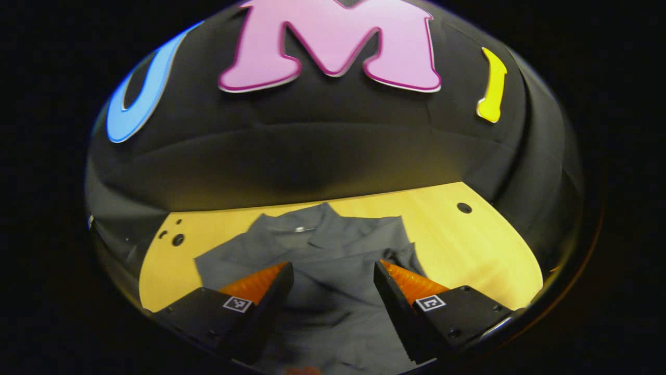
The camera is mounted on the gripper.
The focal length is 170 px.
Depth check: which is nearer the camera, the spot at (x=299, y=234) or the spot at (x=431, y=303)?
The spot at (x=431, y=303), I think.
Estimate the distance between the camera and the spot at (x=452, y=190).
Somewhere near 42.0 centimetres.
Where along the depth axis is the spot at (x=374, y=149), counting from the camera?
Around 28.0 centimetres.
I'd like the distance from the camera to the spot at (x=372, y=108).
I'd say 21.6 centimetres.
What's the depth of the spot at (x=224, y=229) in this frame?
33.4 centimetres from the camera.
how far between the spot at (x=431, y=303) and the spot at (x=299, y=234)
Roughly 27.8 centimetres.
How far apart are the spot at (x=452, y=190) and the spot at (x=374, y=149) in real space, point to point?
approx 33.7 centimetres
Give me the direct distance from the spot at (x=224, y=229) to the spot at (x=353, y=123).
Somewhere around 38.2 centimetres.
